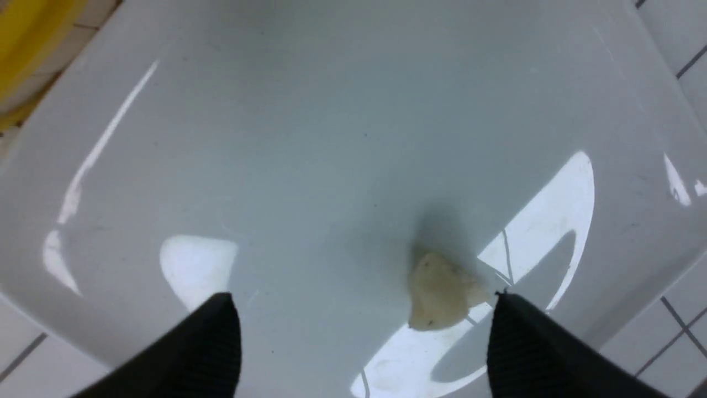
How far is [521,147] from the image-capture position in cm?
20.8

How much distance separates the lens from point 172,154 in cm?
17.5

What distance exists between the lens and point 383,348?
0.718 feet

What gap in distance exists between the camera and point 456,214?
21.0 cm

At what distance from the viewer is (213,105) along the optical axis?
0.174 m

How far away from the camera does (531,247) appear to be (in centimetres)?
22.3

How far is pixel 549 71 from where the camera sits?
0.201 m

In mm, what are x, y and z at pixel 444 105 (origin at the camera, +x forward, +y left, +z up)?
(196, -35, 39)

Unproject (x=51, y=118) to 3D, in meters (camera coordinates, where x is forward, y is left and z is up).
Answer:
(0.147, 0.089, 0.026)

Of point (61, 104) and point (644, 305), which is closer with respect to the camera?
point (61, 104)

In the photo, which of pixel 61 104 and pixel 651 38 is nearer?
pixel 61 104

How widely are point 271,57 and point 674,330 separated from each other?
24.8 cm

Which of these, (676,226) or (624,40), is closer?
(624,40)

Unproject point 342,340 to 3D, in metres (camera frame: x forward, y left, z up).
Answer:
(0.213, 0.006, -0.058)

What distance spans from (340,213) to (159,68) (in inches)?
3.25

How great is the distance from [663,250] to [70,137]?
248 millimetres

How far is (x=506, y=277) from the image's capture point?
0.735 ft

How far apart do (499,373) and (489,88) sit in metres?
0.123

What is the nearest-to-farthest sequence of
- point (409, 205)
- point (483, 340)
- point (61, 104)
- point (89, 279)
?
point (61, 104) < point (89, 279) < point (409, 205) < point (483, 340)

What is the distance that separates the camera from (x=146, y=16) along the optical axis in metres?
0.149

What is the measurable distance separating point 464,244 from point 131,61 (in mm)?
144

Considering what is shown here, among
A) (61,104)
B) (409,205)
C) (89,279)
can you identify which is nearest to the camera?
(61,104)

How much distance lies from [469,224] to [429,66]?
0.225 ft
